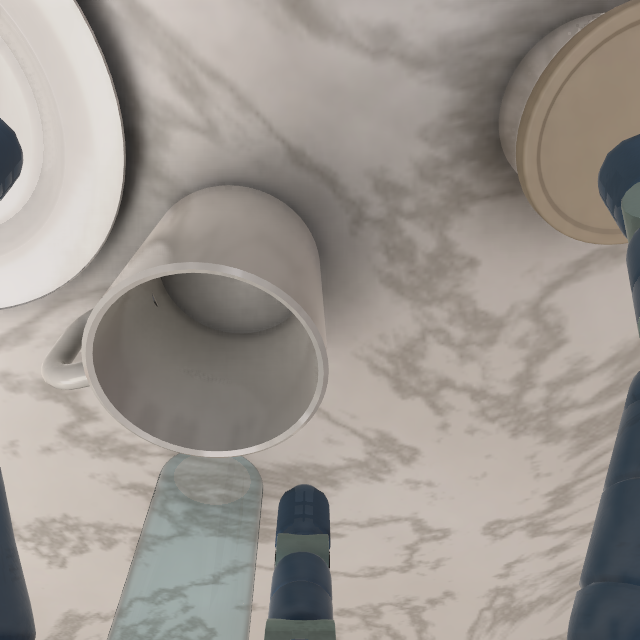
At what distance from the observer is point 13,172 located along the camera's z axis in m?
0.106

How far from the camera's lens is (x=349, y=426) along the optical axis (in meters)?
0.343

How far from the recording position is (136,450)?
352 millimetres

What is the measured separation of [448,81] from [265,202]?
9.9cm

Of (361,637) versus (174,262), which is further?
(361,637)

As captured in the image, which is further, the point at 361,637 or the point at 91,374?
the point at 361,637

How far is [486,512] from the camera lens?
0.393 metres

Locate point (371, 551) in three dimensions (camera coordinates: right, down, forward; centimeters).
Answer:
(4.2, 18.9, 41.7)

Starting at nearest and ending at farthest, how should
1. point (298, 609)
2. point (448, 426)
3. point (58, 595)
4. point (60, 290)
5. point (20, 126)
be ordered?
point (298, 609) → point (20, 126) → point (60, 290) → point (448, 426) → point (58, 595)

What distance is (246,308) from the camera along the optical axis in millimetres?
286

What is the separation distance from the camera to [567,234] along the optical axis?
213mm

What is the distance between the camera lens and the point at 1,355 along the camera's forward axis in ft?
1.008

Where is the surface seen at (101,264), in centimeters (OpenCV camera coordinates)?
(-11.8, -3.0, 27.7)

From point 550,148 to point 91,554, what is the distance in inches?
17.04

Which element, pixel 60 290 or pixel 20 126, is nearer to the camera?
pixel 20 126

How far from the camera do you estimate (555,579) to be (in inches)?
17.43

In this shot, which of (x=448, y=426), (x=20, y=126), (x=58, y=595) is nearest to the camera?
(x=20, y=126)

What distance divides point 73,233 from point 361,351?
0.170 meters

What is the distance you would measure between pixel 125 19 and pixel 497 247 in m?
0.207

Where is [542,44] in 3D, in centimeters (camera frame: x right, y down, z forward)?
(9.4, -11.6, 21.5)

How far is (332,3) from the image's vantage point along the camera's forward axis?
214 mm

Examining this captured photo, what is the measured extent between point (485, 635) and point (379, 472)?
0.258 m

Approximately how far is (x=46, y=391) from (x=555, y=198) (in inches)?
12.09
